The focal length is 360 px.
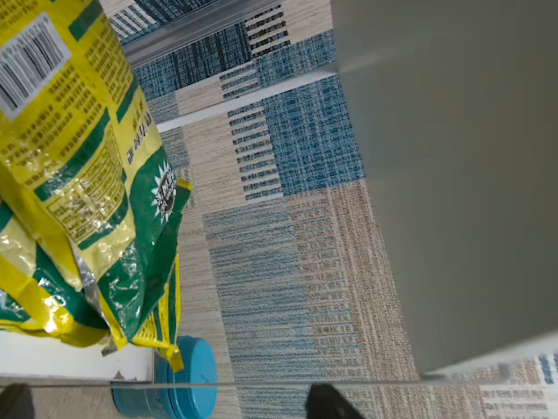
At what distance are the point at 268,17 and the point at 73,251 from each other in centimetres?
57.3

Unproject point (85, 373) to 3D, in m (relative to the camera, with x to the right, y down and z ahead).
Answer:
(-0.103, 0.083, 0.175)

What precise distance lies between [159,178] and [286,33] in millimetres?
493

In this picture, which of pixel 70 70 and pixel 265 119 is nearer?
pixel 70 70

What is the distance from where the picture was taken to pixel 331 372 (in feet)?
2.001

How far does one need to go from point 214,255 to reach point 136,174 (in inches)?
19.35

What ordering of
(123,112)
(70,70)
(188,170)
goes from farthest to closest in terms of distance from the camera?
(188,170) → (123,112) → (70,70)

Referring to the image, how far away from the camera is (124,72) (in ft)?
0.521

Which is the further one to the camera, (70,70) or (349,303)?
(349,303)

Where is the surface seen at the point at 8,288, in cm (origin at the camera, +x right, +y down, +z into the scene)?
(-9.5, 2.7, 10.8)

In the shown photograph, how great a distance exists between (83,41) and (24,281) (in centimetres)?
9.1

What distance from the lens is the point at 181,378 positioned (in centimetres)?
43.6

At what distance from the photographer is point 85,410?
1.259 ft

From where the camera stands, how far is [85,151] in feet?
0.388

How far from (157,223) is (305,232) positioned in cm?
44.5

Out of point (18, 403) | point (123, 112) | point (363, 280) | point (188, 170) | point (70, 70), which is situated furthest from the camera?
point (188, 170)

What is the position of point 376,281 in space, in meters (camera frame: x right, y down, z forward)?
(0.131, 0.098, 0.596)

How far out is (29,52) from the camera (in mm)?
101

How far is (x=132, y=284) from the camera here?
0.152 meters

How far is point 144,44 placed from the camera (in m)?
0.605

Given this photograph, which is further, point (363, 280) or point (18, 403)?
point (363, 280)

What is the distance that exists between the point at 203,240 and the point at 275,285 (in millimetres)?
142

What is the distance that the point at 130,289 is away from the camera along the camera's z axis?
0.151 m
